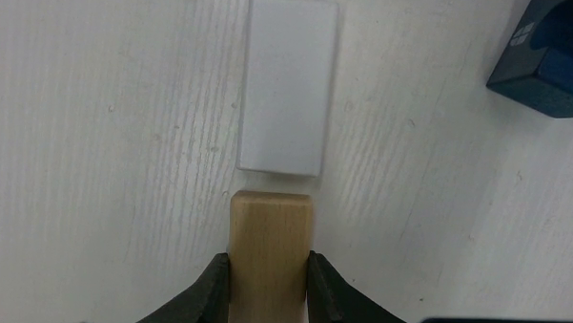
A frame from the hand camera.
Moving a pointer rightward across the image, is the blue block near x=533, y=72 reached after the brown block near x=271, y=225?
yes
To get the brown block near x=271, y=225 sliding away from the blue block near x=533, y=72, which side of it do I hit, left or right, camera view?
right
